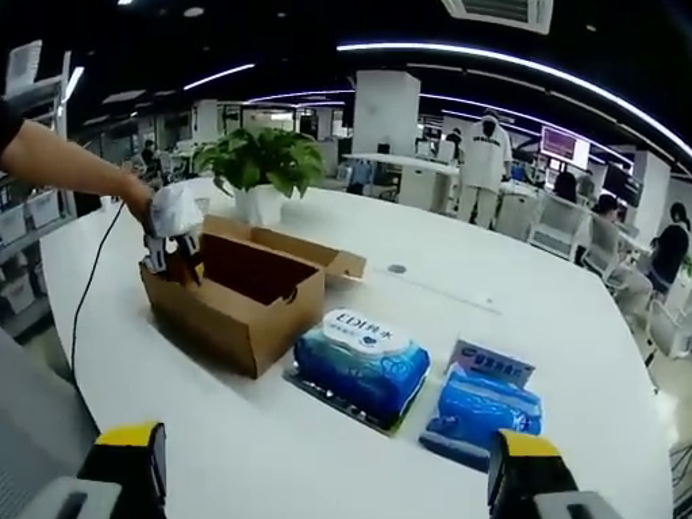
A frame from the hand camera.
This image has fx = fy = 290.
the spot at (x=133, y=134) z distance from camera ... 458 centimetres
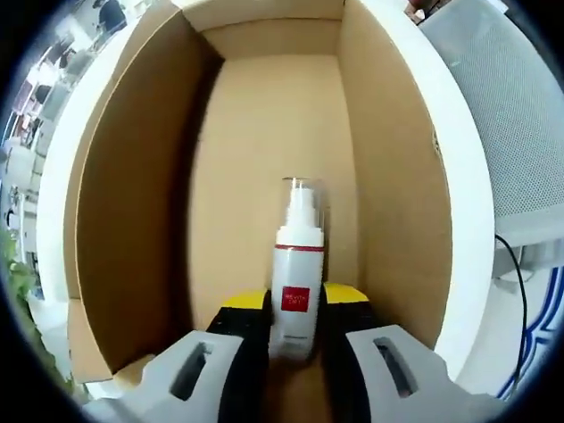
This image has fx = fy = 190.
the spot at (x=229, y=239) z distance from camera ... 13 centimetres
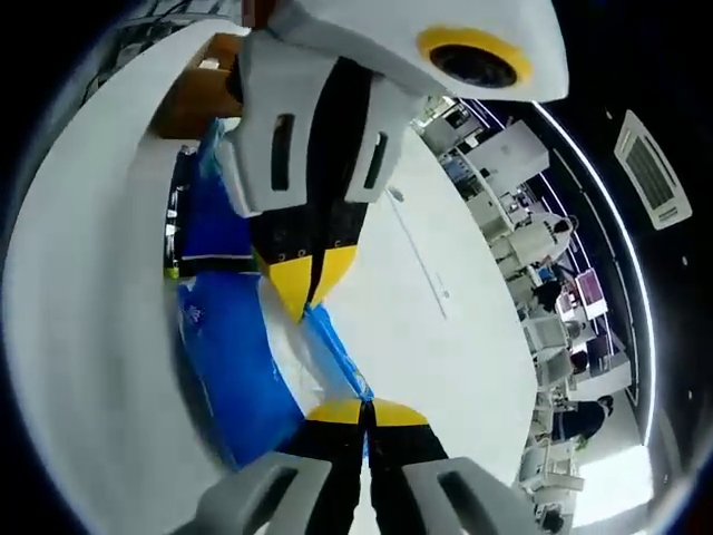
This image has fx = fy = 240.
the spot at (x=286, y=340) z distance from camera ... 12 centimetres
